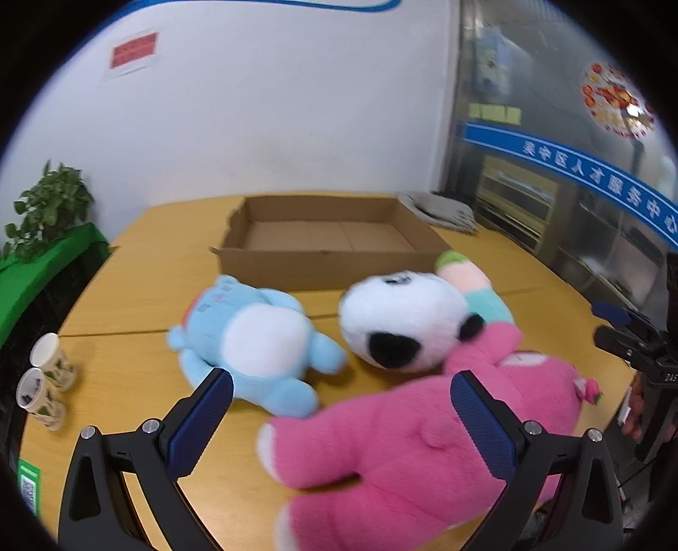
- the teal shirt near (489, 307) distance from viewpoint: 34cm
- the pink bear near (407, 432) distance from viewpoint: 18cm
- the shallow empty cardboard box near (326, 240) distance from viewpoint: 65cm
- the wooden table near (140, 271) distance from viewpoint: 52cm
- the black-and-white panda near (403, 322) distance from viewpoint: 27cm
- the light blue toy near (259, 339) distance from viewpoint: 28cm
